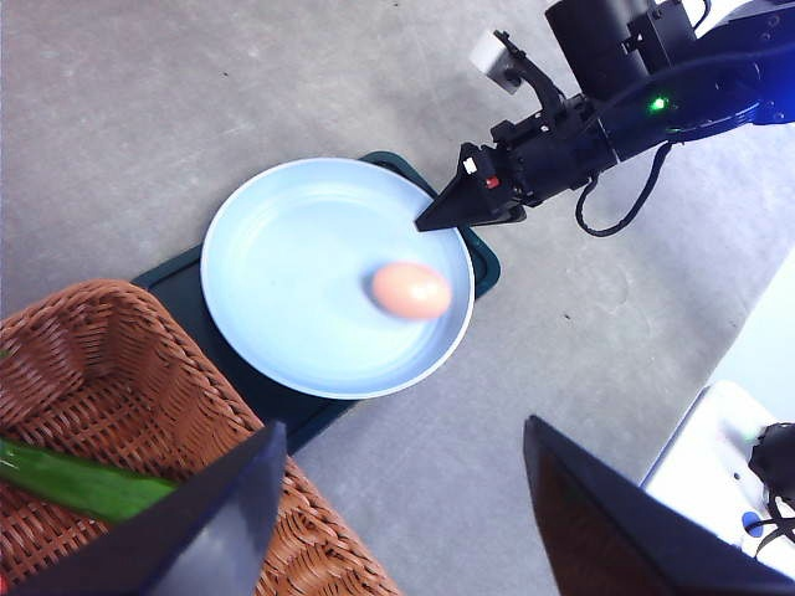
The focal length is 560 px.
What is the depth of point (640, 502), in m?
0.088
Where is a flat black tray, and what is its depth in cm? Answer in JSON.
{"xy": [312, 416], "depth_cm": 39.1}
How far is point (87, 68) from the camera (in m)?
0.475
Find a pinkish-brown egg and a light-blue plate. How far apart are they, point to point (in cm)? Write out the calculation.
Pinkish-brown egg: pixel (410, 289), depth ≈ 43.3 cm
Light-blue plate: pixel (299, 275), depth ≈ 43.9 cm
Offset across the image ≈ 8.7 cm
Depth offset = 43.9 - 43.3 = 0.6 cm
Total distance = √(offset across the image² + depth offset²) = √(8.7² + 0.6²) = 8.7 cm
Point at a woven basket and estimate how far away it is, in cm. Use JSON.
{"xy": [101, 397], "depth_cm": 35.4}
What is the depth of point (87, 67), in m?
0.476
